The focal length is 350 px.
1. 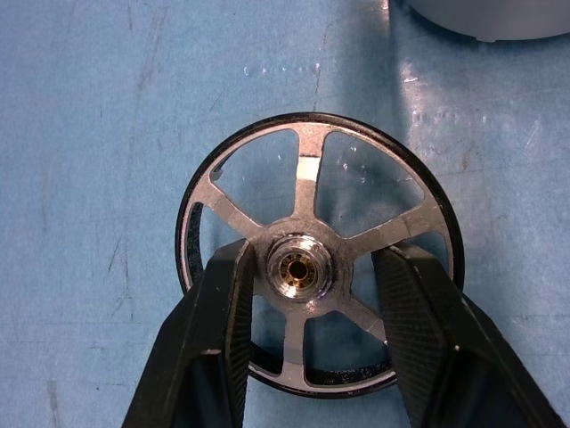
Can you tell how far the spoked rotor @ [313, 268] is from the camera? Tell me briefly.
Looks like 100 millimetres.
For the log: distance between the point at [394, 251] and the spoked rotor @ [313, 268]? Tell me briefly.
~24 millimetres
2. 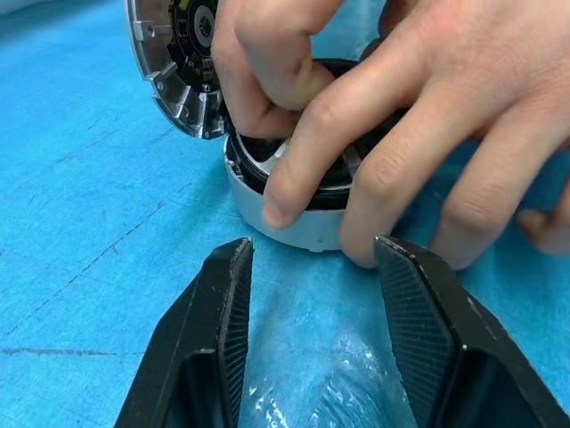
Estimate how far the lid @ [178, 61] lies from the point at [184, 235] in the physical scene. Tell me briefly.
Roughly 80 millimetres.
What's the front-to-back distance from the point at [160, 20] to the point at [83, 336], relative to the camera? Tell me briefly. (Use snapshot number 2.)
Close to 20 millimetres.
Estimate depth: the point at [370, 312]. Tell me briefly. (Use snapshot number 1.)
It's roughly 106 millimetres from the lens.
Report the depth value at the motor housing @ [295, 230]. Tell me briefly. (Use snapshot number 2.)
Somewhere near 146 millimetres.
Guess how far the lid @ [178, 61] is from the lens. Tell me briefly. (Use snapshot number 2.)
131 millimetres.
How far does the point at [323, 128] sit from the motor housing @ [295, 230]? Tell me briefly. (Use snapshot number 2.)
Approximately 49 millimetres.
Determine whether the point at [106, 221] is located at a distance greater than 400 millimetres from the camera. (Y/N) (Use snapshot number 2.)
N
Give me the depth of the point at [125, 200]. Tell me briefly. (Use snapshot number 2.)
193 millimetres from the camera.
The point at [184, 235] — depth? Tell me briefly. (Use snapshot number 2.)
The point at [184, 235] sits about 172 millimetres away.
